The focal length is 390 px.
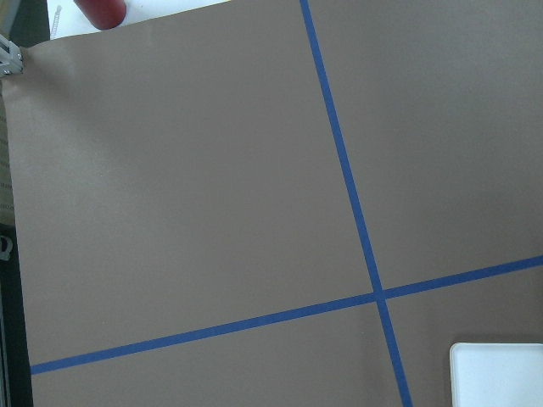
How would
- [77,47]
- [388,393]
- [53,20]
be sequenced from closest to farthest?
[388,393]
[77,47]
[53,20]

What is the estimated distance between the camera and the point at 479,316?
42.3cm

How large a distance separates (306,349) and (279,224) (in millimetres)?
141

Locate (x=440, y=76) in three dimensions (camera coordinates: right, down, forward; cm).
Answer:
(20.6, -15.7, 48.0)

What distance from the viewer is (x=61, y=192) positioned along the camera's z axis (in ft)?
1.585

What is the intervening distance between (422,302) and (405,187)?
0.129 m

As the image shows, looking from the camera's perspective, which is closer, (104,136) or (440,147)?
(440,147)

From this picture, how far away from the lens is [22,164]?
494 millimetres

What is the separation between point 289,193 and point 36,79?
14.46 inches

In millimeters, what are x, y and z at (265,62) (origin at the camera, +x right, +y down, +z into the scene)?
(-9, -182, 500)

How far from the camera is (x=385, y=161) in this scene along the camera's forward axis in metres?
0.464

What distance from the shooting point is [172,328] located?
44.3cm

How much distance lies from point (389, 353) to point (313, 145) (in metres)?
0.248

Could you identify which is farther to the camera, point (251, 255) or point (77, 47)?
point (77, 47)

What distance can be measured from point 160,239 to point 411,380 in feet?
1.041

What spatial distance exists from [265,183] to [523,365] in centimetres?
33.6

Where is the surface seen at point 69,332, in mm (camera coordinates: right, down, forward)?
(-230, 145, 448)

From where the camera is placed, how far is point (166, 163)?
48.3 cm

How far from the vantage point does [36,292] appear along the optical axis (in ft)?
1.506

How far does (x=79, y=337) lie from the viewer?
1.464 ft

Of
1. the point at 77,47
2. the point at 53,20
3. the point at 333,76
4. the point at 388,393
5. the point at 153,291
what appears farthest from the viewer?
the point at 53,20

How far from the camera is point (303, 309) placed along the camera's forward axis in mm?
437

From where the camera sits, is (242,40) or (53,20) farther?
(53,20)
